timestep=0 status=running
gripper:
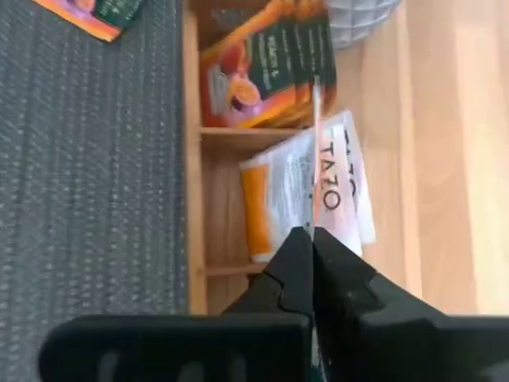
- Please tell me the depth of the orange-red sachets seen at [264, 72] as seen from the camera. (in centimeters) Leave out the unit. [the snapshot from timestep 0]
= 19.5
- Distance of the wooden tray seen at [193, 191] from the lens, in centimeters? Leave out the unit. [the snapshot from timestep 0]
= 19.1
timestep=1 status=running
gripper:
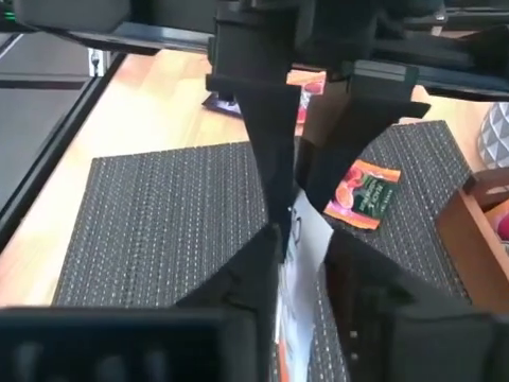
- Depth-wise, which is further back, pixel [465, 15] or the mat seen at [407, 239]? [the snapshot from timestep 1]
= pixel [465, 15]
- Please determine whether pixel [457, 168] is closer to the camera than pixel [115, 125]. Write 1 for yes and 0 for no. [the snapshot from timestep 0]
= 0
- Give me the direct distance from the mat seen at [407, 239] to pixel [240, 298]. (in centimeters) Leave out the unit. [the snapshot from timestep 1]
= 24.2
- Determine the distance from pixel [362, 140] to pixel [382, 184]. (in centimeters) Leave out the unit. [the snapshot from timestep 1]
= 18.6
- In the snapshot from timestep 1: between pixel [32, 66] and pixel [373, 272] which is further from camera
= pixel [32, 66]
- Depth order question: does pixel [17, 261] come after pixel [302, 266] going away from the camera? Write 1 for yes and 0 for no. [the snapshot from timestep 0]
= 1
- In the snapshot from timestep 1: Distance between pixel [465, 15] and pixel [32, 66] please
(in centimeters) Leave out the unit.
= 194.9
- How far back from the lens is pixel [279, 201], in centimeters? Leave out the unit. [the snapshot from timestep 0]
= 19.7
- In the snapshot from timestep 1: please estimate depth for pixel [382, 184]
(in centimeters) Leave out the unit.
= 30.1
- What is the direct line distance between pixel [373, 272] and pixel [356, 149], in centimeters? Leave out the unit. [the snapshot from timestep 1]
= 6.8
